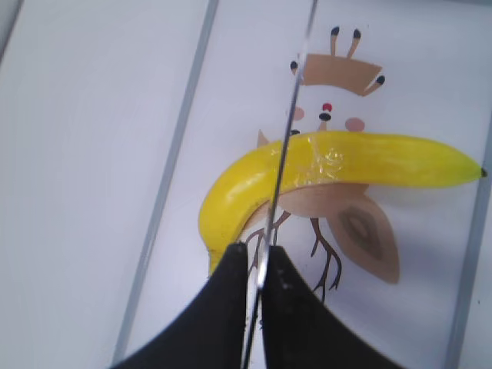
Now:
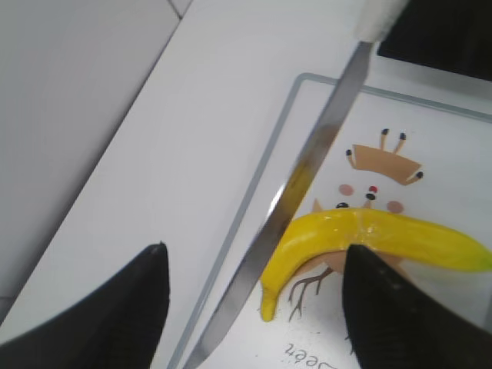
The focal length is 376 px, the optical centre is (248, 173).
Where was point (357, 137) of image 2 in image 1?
[302, 43]
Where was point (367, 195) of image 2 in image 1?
[320, 116]
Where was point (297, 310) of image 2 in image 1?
[254, 268]
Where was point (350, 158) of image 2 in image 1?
[296, 73]
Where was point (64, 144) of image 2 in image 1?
out of view
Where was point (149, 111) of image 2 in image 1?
[31, 48]
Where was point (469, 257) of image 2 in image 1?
[450, 171]
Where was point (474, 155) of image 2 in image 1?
[443, 46]
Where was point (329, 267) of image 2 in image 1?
[285, 211]
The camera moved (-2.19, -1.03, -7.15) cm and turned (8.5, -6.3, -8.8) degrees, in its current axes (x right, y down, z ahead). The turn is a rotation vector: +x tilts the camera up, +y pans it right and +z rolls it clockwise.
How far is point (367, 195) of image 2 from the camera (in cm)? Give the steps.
In image 1: (320, 116)
Lens distortion: small
With the camera's turn undone = (320, 116) rotated by (-8.5, 6.3, 8.8) degrees = (367, 186)
Shift in y = 186 - 195 = -9 px, too small to triangulate
Depth ~ 33.8 cm
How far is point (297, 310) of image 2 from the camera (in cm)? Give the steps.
In image 1: (254, 268)
Lens distortion: small
With the camera's turn undone = (254, 268) rotated by (-8.5, 6.3, 8.8) degrees = (277, 334)
Shift in y = 334 - 310 = 24 px
Pixels from centre = 334 - 173 = 161 px
Depth = (focal length * move down - pixels from centre * move ahead) / shift = (376 * (-1.03) - 161 * (-7.15)) / 24 = (-387.28 - (-1151.15)) / 24 = 763.87 / 24 = 31.8 cm
